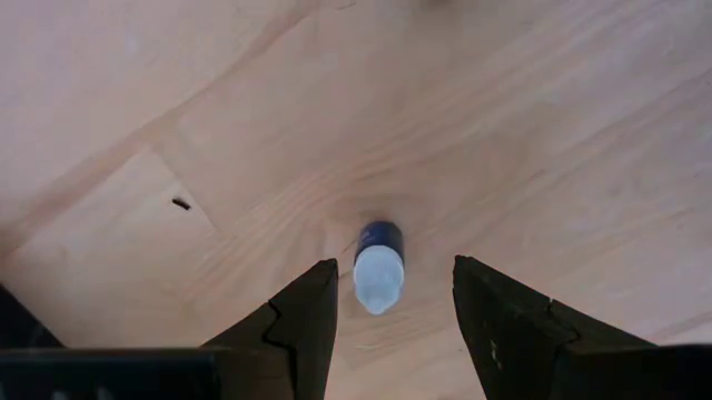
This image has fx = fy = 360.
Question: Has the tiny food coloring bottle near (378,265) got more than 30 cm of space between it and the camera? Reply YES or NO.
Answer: NO

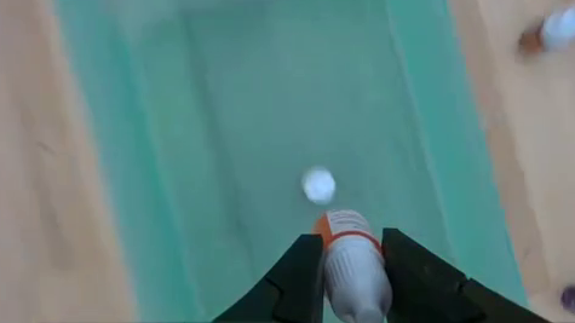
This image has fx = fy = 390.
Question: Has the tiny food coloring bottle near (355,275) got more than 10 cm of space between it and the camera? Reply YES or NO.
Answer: NO

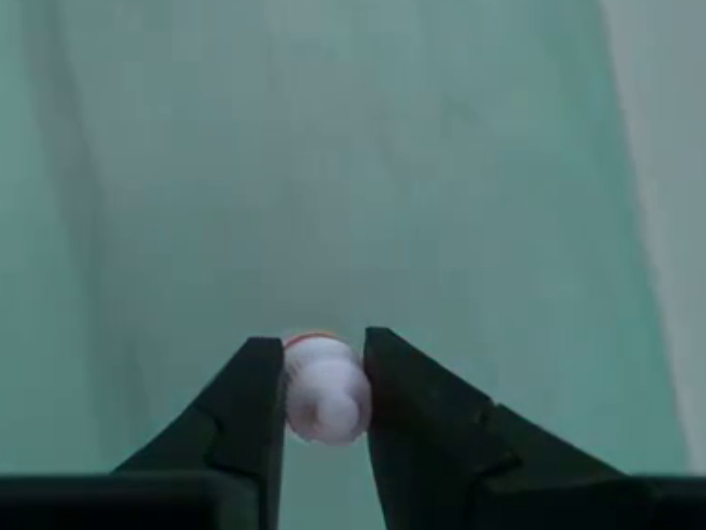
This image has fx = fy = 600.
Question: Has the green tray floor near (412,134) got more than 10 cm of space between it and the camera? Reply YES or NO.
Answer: YES

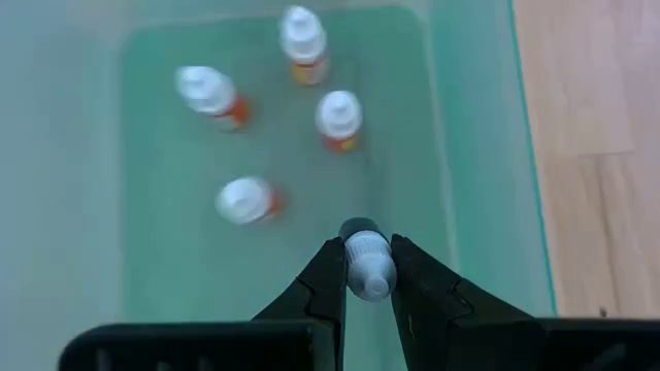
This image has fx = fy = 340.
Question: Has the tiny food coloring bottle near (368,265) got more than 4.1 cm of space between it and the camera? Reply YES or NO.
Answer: YES

